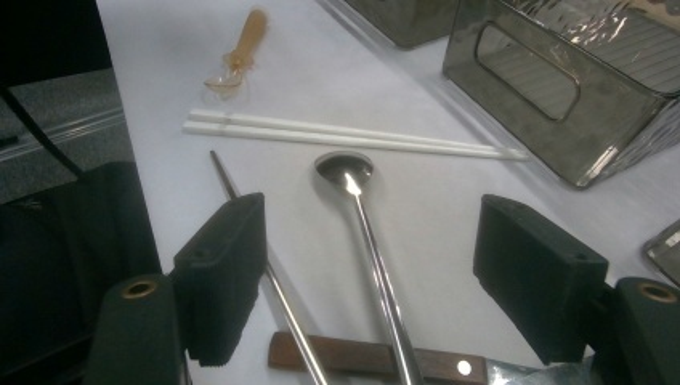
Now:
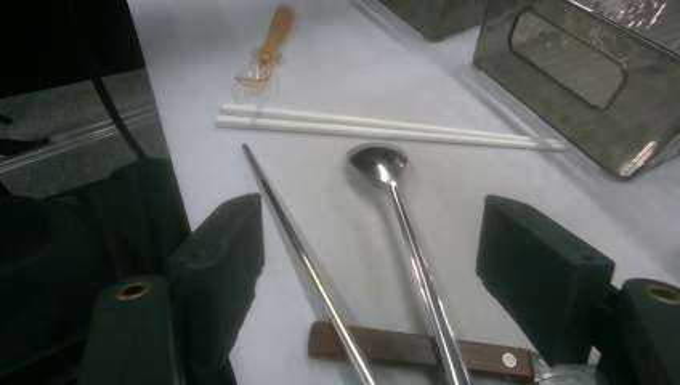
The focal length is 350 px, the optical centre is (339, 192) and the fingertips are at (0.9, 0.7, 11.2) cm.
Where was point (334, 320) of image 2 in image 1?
[294, 329]
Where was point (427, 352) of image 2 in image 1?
[386, 360]
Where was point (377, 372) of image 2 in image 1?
[335, 381]
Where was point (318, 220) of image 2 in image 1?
[283, 229]
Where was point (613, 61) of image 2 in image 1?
[567, 77]
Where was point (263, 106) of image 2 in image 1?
[233, 113]
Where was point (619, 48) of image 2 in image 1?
[572, 65]
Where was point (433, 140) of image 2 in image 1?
[401, 149]
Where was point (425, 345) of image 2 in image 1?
[384, 354]
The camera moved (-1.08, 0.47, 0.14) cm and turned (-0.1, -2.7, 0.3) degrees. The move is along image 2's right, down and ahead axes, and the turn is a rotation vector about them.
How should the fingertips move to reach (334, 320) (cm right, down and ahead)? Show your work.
In image 1: (294, 329)
Lens distortion: small
Without the rotation = (294, 329) rotated by (0.1, 2.7, -0.3) degrees = (311, 328)
Parallax in x = 311 - 334 = -23 px
Pixels from centre = 311 - 339 = -28 px
Depth = (focal length * move right - pixels from centre * move ahead) / parallax = (350 * (-1.08) - (-28) * 0.14) / (-23) = (-378 - (-3.92)) / (-23) = -374.08 / (-23) = 16.3 cm
Right of the camera = (x - centre x) * depth / focal length = (334 - 339) * 16.3 / 350 = -0.2 cm
Down from the camera = (y - centre y) * depth / focal length = (320 - 192) * 16.3 / 350 = 6.0 cm
From the fingertips = (right, down, depth) - fingertips = (-0.2, 6.0, 16.3) - (0.9, 0.7, 11.2) = (-1.1, 5.3, 5.1) cm
If I closed now, would that point be between the fingertips? no
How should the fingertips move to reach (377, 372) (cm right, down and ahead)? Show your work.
In image 1: (335, 381)
Lens distortion: small
Without the rotation = (335, 381) rotated by (0.1, 2.7, -0.3) degrees = (352, 380)
Parallax in x = 352 - 377 = -25 px
Pixels from centre = 352 - 339 = 13 px
Depth = (focal length * move right - pixels from centre * move ahead) / parallax = (350 * (-1.08) - 13 * 0.14) / (-25) = (-378 - 1.82) / (-25) = -379.82 / (-25) = 15.2 cm
Right of the camera = (x - centre x) * depth / focal length = (377 - 339) * 15.2 / 350 = 1.7 cm
Down from the camera = (y - centre y) * depth / focal length = (372 - 192) * 15.2 / 350 = 7.8 cm
From the fingertips = (right, down, depth) - fingertips = (1.7, 7.8, 15.2) - (0.9, 0.7, 11.2) = (0.8, 7.1, 4.0) cm
If I closed now, would that point be between the fingertips? no
